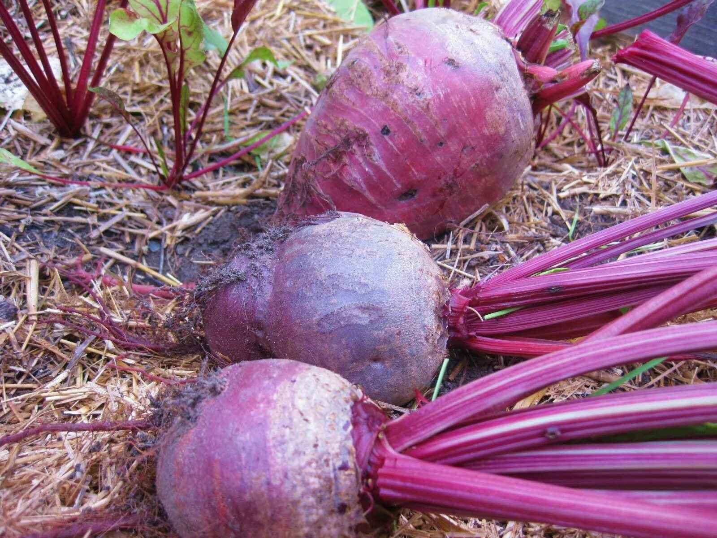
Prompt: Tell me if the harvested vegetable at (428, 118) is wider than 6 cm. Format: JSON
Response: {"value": true}

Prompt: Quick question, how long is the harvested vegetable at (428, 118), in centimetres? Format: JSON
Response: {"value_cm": 15.0}

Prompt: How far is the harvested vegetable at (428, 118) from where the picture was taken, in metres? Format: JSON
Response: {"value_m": 0.309}

